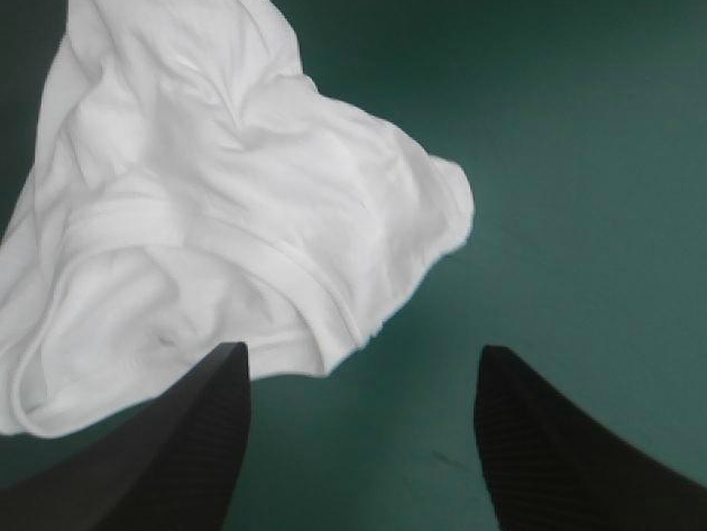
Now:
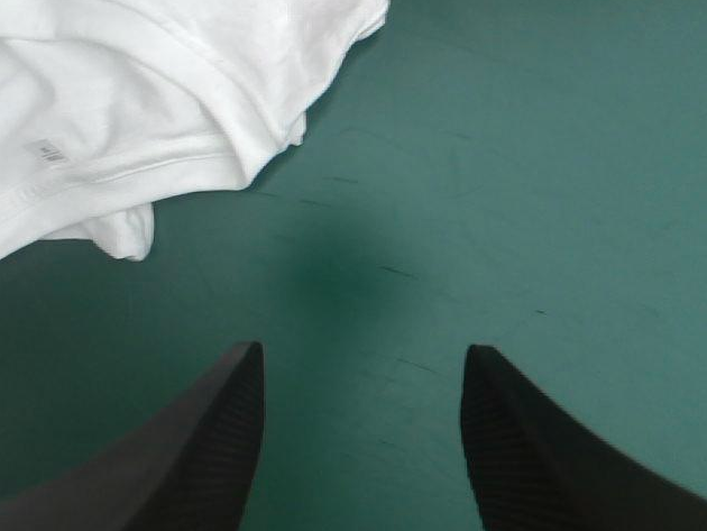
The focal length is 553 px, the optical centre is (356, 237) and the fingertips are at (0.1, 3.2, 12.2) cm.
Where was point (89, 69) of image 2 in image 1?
[208, 272]
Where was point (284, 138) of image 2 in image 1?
[362, 339]
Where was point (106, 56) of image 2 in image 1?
[223, 265]
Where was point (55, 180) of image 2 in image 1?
[164, 358]
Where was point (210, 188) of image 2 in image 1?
[292, 372]
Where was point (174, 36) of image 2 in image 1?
[281, 252]
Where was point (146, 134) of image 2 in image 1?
[247, 329]
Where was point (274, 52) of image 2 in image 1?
[364, 264]
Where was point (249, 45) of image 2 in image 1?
[343, 259]
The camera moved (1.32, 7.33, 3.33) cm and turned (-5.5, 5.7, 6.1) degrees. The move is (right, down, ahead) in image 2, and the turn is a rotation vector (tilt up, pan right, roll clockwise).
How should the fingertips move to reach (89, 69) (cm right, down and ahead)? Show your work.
In image 1: (208, 272)
Lens distortion: small
Without the rotation = (208, 272) rotated by (5.5, -5.7, -6.1) degrees = (150, 238)
Shift in y = 238 - 69 = 169 px
Pixels from centre = 238 - 237 = 1 px
Depth = (focal length · move down - pixels from centre · move ahead) / shift = (553 · 7.33 - 1 · 3.33) / 169 = (4053.49 - 3.33) / 169 = 4050.16 / 169 = 24.0 cm
Right of the camera = (x - centre x) · depth / focal length = (89 - 356) · 24.0 / 553 = -11.6 cm
Down from the camera = (y - centre y) · depth / focal length = (69 - 237) · 24.0 / 553 = -7.3 cm
From the fingertips = (right, down, depth) - fingertips = (-11.6, -7.3, 24.0) - (0.1, 3.2, 12.2) = (-11.7, -10.5, 11.8) cm
Is that point where the fingertips would close? no
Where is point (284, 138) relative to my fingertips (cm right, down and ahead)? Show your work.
In image 1: (362, 339)
Lens distortion: small
Without the rotation = (362, 339) rotated by (5.5, -5.7, -6.1) degrees = (315, 287)
Shift in y = 287 - 138 = 149 px
Pixels from centre = 287 - 237 = 50 px
Depth = (focal length · move down - pixels from centre · move ahead) / shift = (553 · 7.33 - 50 · 3.33) / 149 = (4053.49 - 166.5) / 149 = 3886.99 / 149 = 26.1 cm
Right of the camera = (x - centre x) · depth / focal length = (284 - 356) · 26.1 / 553 = -3.4 cm
Down from the camera = (y - centre y) · depth / focal length = (138 - 237) · 26.1 / 553 = -4.7 cm
From the fingertips = (right, down, depth) - fingertips = (-3.4, -4.7, 26.1) - (0.1, 3.2, 12.2) = (-3.5, -7.9, 13.9) cm
Is that point where the fingertips would close? no
